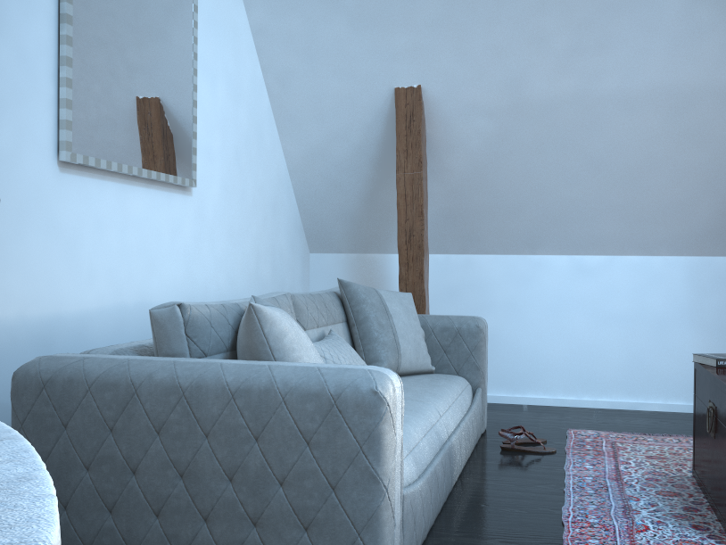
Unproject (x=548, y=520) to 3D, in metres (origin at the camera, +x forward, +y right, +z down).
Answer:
(2.72, 0.64, 0.86)

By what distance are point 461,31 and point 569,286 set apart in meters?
1.76

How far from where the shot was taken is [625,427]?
14.1ft

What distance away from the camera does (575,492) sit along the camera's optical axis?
303 cm

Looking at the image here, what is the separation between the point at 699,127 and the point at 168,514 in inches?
134

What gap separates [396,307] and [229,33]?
1.65 meters

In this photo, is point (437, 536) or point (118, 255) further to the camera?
point (118, 255)

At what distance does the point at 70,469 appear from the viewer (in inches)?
84.8

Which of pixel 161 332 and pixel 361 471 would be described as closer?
pixel 361 471

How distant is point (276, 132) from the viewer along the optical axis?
473 cm

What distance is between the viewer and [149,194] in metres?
3.35

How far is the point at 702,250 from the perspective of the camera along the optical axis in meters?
4.68

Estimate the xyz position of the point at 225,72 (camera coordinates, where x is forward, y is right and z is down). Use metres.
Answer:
(4.04, -0.70, -1.01)

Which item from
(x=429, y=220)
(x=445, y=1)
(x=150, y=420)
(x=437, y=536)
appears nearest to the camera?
(x=150, y=420)

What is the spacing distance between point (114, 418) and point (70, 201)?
1.02 metres

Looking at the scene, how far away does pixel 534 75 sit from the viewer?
13.7 ft

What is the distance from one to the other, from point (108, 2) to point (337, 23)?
1508mm

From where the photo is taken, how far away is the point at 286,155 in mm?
4860

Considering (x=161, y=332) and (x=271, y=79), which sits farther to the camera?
(x=271, y=79)

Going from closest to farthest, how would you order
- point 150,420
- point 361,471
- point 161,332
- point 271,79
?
point 361,471 < point 150,420 < point 161,332 < point 271,79

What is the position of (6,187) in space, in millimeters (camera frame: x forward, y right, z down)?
(2522, -1115, -266)

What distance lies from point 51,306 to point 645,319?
3.48 m

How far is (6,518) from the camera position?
0.71 meters
